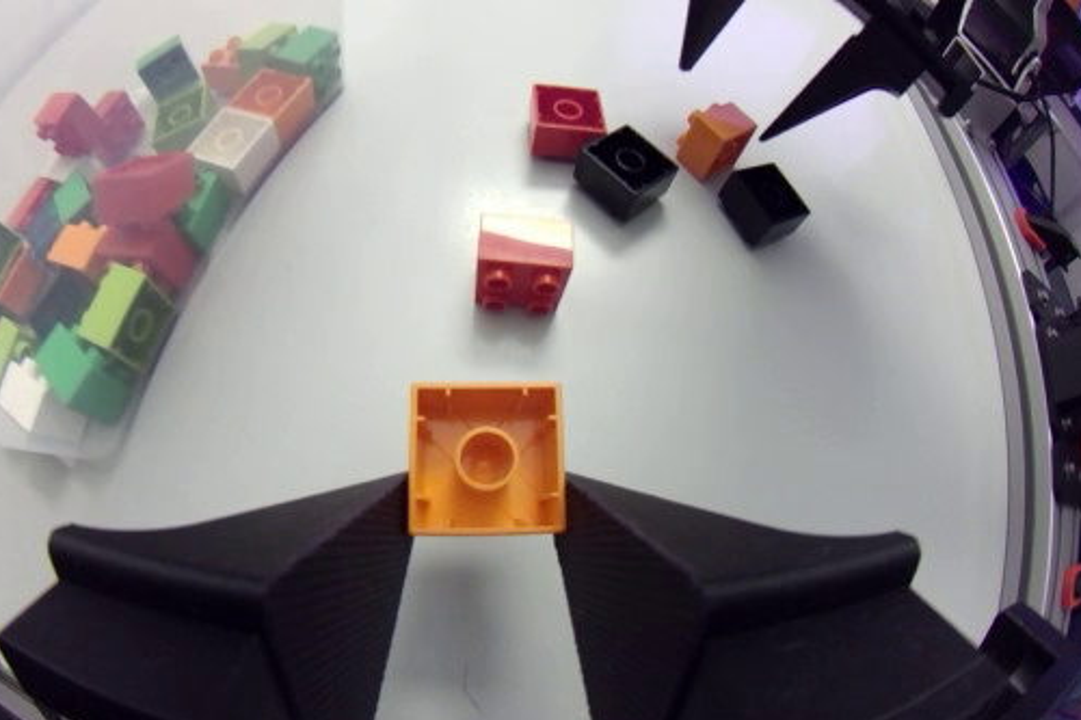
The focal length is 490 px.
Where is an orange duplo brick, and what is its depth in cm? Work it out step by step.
Location: (487, 474)
Endpoints: (486, 385), (486, 532)
Apparent size = 532 - 385 = 147 px
True size ≈ 3.1 cm
Distance from the camera = focal length · true size / apparent size = 490 · 3.1 / 147 = 10.3 cm
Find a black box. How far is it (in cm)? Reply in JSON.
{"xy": [625, 171], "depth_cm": 18.8}
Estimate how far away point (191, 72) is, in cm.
12.2
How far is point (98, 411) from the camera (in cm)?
13.8
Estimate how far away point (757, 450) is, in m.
0.17
